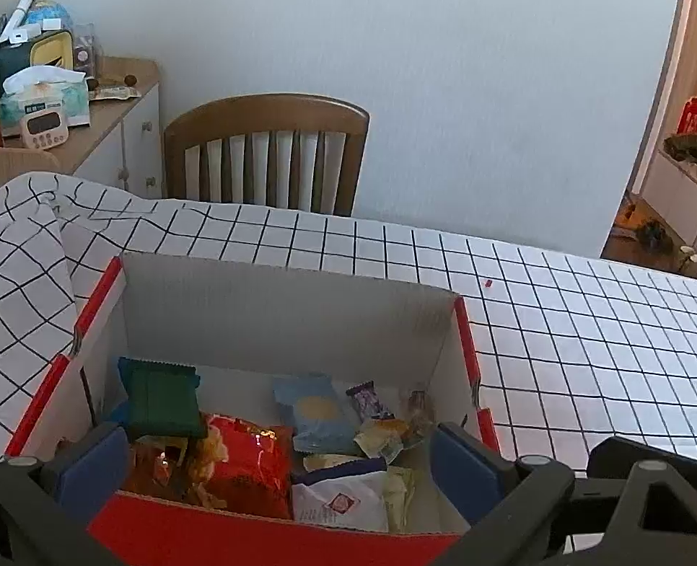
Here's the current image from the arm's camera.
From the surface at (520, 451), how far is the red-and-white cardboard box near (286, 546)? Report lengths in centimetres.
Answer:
Around 26 cm
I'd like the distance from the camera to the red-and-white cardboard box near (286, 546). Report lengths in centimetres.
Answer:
Around 26 cm
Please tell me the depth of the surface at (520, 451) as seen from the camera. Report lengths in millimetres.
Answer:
Around 437 mm
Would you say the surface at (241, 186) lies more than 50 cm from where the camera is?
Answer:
Yep
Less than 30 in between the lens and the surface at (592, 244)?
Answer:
Nope
